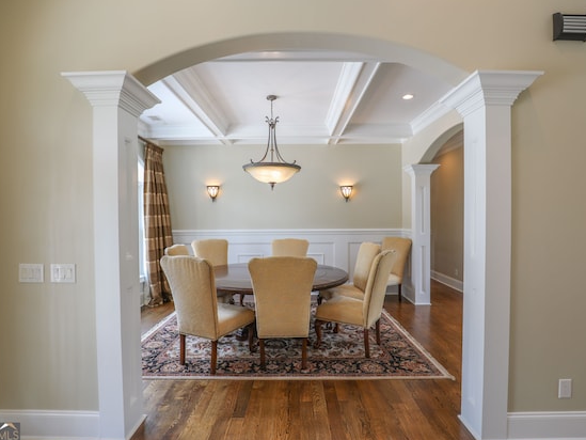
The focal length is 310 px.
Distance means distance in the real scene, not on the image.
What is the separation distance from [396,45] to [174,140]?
4231 millimetres

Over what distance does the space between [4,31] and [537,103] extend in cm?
318

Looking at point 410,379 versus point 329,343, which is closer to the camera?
point 410,379

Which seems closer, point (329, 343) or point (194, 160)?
point (329, 343)

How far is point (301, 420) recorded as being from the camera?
6.70ft

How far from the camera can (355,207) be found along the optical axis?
211 inches

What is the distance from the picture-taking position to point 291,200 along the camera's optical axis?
535 centimetres

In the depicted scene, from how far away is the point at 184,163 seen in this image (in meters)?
5.35

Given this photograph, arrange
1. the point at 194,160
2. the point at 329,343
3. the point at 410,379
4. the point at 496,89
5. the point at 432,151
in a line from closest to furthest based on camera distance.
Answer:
1. the point at 496,89
2. the point at 410,379
3. the point at 329,343
4. the point at 432,151
5. the point at 194,160

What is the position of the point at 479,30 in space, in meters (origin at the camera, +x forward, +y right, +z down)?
(1.81, 1.10, -1.11)

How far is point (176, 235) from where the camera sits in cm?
536

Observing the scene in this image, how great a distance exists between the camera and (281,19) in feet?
5.81

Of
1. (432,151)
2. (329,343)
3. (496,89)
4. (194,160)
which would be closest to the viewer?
(496,89)

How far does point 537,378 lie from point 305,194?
395 centimetres

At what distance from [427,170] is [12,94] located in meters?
4.69

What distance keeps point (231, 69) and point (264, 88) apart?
0.52 metres

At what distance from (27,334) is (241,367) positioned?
1.58 metres

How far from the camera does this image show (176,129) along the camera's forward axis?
475cm

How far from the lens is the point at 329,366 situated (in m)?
2.77

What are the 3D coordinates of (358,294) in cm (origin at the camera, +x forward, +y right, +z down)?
(352, 74, 84)

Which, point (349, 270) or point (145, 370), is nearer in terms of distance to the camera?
point (145, 370)

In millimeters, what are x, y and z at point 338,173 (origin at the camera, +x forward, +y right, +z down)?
(5347, 796, -805)

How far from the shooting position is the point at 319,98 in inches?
146
